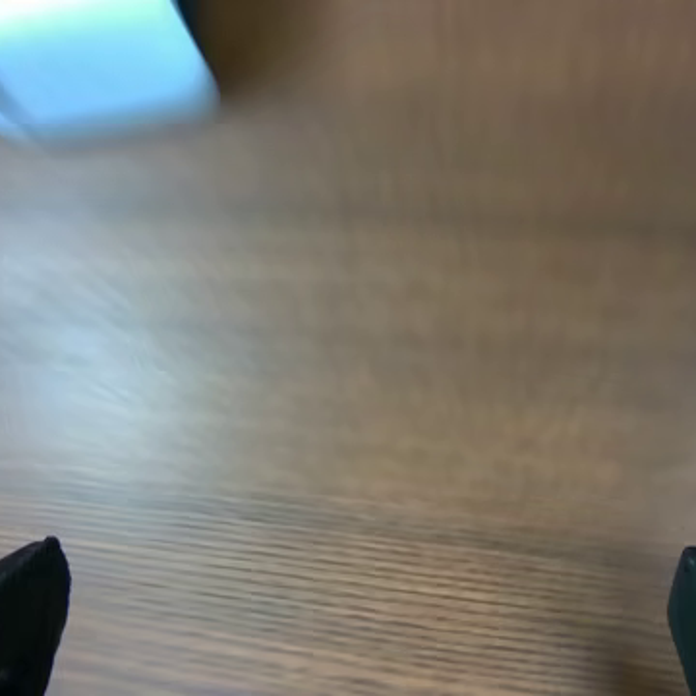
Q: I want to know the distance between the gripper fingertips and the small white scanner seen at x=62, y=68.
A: 19.1 cm
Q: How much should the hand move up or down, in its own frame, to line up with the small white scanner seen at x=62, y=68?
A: 6.9 cm up
